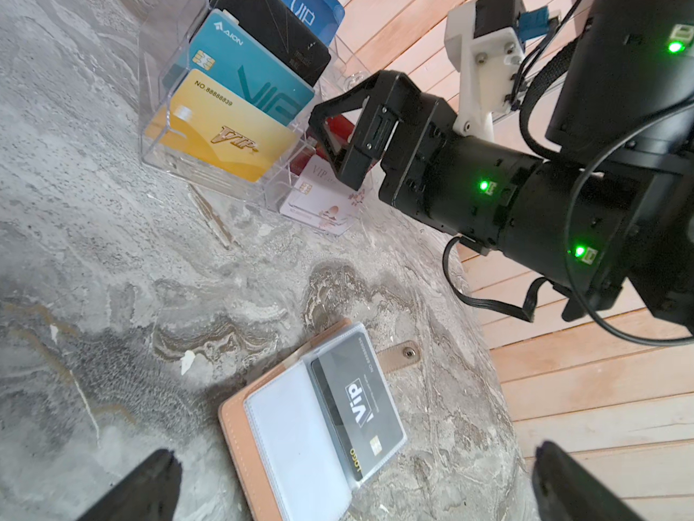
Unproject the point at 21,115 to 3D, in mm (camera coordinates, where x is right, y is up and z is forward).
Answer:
(-158, 66, 178)

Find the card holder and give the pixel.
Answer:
(284, 439)

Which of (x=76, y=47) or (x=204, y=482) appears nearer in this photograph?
(x=204, y=482)

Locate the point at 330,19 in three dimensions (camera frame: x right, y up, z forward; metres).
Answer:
(-0.012, 0.165, 0.264)

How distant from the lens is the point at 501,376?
2.442 feet

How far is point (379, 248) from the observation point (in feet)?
1.460

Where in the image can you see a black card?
(356, 405)

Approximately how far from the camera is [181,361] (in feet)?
0.659

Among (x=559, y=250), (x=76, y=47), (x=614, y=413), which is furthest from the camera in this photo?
(x=614, y=413)

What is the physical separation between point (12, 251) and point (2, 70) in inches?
3.48

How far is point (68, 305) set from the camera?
6.58 inches

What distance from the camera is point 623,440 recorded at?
635 mm

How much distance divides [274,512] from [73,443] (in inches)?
4.23

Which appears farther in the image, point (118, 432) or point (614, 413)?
point (614, 413)

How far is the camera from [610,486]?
63.9cm

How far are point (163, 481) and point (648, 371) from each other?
31.39 inches

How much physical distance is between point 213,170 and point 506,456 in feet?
1.908

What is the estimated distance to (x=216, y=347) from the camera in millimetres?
221

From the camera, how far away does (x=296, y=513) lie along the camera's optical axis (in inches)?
8.26
